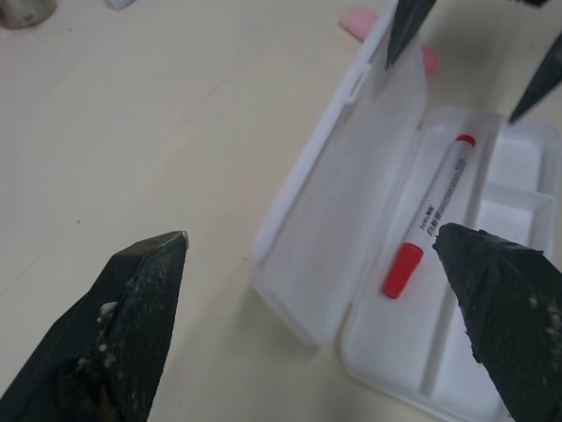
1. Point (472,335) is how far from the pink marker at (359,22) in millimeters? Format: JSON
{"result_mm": 315}
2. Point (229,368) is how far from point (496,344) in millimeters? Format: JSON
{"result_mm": 148}
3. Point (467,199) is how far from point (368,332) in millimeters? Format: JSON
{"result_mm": 105}
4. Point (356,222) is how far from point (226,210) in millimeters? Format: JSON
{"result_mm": 90}
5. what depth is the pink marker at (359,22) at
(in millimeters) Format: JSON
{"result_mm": 329}
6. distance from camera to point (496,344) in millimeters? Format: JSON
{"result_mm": 75}
